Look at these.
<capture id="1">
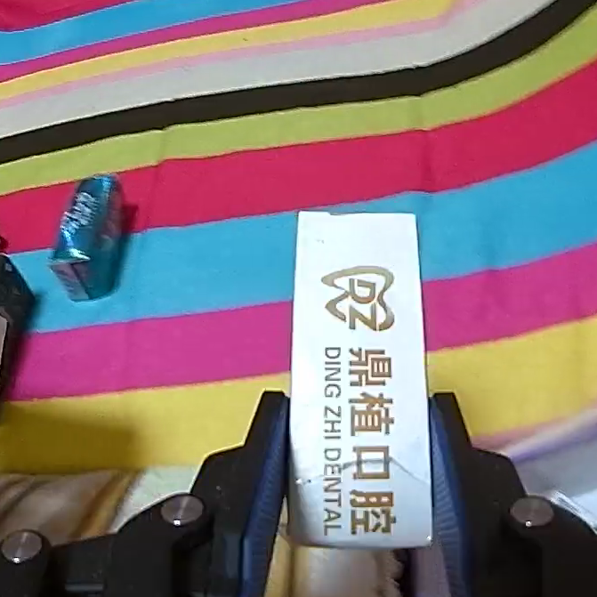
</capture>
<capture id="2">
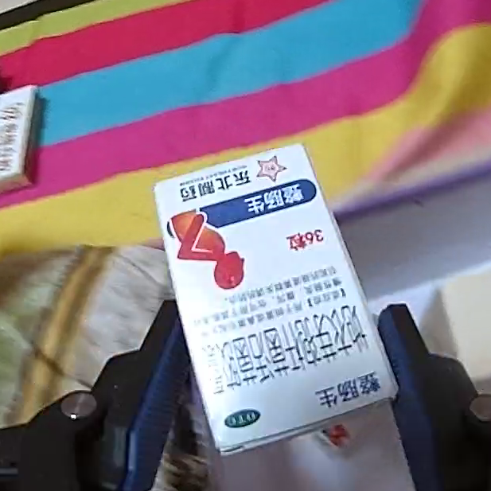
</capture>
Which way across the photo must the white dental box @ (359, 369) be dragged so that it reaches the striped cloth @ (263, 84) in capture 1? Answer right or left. left
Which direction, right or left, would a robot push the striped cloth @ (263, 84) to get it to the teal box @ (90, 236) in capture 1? left
